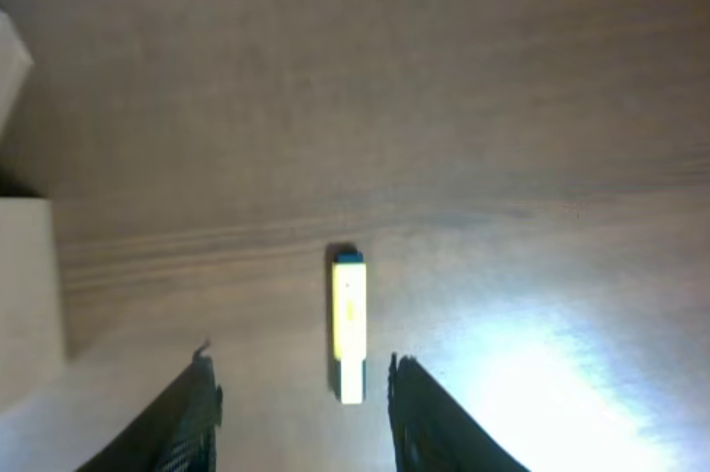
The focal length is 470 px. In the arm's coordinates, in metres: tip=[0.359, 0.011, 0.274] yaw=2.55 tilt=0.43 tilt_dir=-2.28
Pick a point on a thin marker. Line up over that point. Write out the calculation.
Thin marker: at (349, 329)
Where the gripper would land: (289, 250)
Error right in the picture ≈ 0.047 m
Error up in the picture ≈ -0.060 m
Picture right, in the arm's axes = (cos(yaw), sin(yaw)) = (cos(2.55), sin(2.55)) = (-0.830, 0.558)
Picture up, in the arm's axes = (-sin(yaw), cos(yaw)) = (-0.558, -0.830)
Move = error right × picture right + error up × picture up = 0.047 × (-0.830, 0.558) + (-0.060) × (-0.558, -0.830) = (-0.006, 0.076) m
New position = tip + move = (0.359, 0.011) + (-0.006, 0.076) = (0.353, 0.087) m
Length of the move = √((-0.006)² + 0.076²) = 0.076 m
Lined up before moving (within 0.02 m)? 0.076 ≥ 0.02, so no
